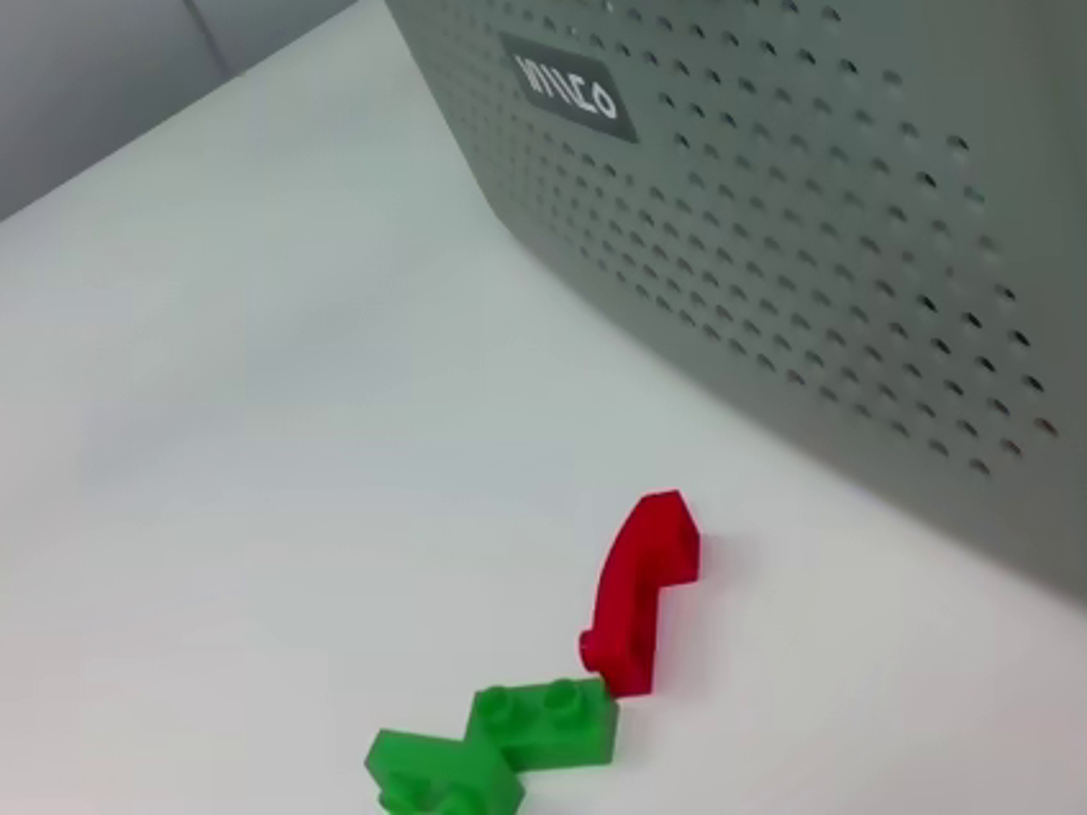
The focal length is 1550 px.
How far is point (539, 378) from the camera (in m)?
0.459
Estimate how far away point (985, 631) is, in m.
0.324
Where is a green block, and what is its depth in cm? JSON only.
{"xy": [490, 729], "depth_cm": 34.5}
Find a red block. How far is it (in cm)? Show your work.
Pixel: (637, 590)
Edge pixels: (605, 682), (681, 495)
Size in pixels = √((681 − 605)² + (682 − 495)²) = 202 px
Real size ≈ 4.8 cm
Depth = focal length × real size / size in pixels = 1550 × 4.8 / 202 = 36.8 cm
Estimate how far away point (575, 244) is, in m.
0.438
